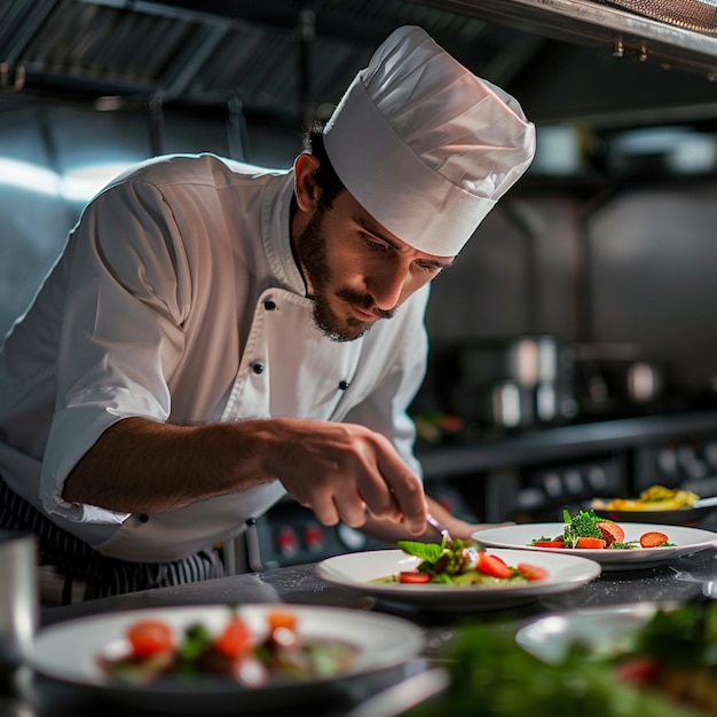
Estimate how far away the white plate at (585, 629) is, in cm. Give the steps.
Edge pixels: (516, 642), (657, 608)
Real span ≈ 14.6 cm
Span in pixels = √((657 - 516)² + (642 - 608)²) = 145 px
Focal length ≈ 1080 px
Distance from the camera = focal length × real span / span in pixels = 1080 × 14.6 / 145 = 108.7 cm
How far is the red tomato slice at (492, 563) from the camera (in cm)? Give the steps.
Edge pixels: (478, 560), (511, 574)
Real span ≈ 4.5 cm
Span in pixels = √((511 - 478)² + (574 - 560)²) = 36 px
Distance from the camera = focal length × real span / span in pixels = 1080 × 4.5 / 36 = 135.0 cm
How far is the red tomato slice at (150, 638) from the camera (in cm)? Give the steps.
Edge pixels: (127, 638), (173, 638)
Real span ≈ 4.1 cm
Span in pixels = 173 - 127 = 46 px
Distance from the camera = focal length × real span / span in pixels = 1080 × 4.1 / 46 = 96.3 cm
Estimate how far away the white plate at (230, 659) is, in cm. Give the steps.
Edge pixels: (27, 657), (414, 657)
Real span ≈ 33.7 cm
Span in pixels = 414 - 27 = 387 px
Distance from the camera = focal length × real span / span in pixels = 1080 × 33.7 / 387 = 94.0 cm
